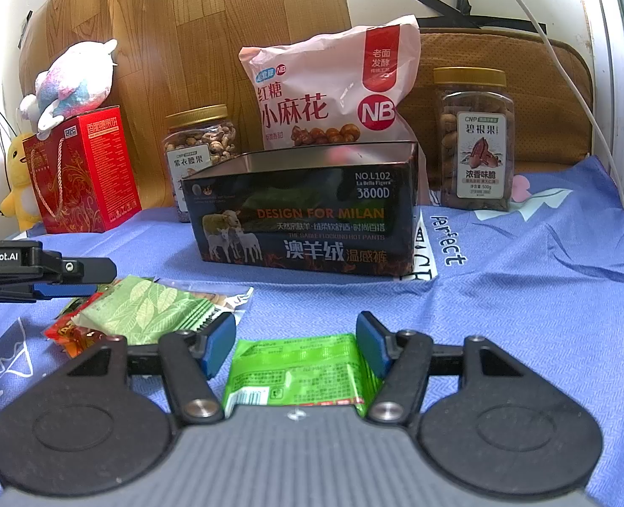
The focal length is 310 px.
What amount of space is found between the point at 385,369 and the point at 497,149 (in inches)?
12.25

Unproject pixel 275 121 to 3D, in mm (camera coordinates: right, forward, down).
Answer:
(-44, 369, -165)

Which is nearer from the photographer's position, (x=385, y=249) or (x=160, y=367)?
(x=160, y=367)

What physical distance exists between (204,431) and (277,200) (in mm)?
203

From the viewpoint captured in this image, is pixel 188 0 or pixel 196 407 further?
pixel 188 0

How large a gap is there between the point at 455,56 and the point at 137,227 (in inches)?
19.74

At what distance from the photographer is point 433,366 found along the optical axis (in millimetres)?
87

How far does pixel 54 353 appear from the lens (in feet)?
0.573

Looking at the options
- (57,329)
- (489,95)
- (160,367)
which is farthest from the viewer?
(489,95)

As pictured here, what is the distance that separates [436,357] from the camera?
0.283 ft

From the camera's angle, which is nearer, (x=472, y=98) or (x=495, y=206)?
(x=472, y=98)

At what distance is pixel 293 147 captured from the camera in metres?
0.369

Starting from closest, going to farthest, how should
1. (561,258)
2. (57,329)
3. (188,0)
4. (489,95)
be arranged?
(57,329)
(561,258)
(489,95)
(188,0)

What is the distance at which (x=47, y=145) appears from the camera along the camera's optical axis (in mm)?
362

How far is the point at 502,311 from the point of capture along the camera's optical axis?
173mm

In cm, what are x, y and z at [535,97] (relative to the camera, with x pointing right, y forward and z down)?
(32.1, 32.2, -21.5)

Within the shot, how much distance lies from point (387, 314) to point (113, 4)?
2.141ft

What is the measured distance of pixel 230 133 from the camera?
404 mm

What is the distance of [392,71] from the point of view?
31.4cm

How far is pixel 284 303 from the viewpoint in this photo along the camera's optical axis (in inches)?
8.53

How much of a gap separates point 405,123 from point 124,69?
47.8cm

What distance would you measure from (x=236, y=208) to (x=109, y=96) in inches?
16.90

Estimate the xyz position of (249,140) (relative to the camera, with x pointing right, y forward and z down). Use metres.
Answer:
(-0.092, 0.445, -0.170)
